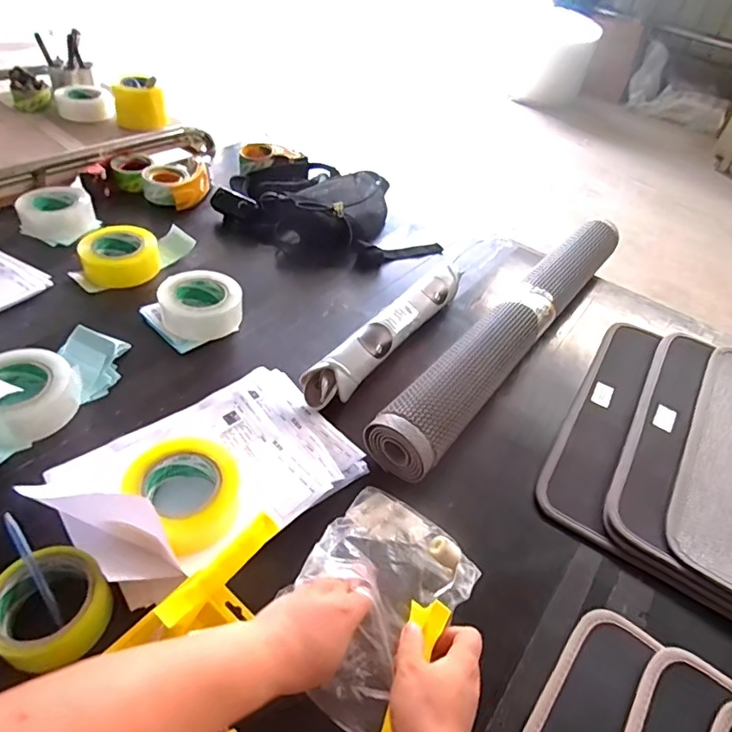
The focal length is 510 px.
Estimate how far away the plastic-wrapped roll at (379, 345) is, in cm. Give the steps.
Edges: (305, 400), (461, 273)
Physical span ≈ 31.9 cm
Apparent span = √((461 − 305)² + (400 − 273)²) = 201 px
Distance = focal length × physical span ÷ apparent span = 510 × 31.9 ÷ 201 = 80.9 cm
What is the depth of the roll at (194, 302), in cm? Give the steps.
Edges: (157, 302), (243, 302)
Physical span ≈ 13.3 cm
Apparent span = 243 − 157 = 86 px
Distance = focal length × physical span ÷ apparent span = 510 × 13.3 ÷ 86 = 78.9 cm
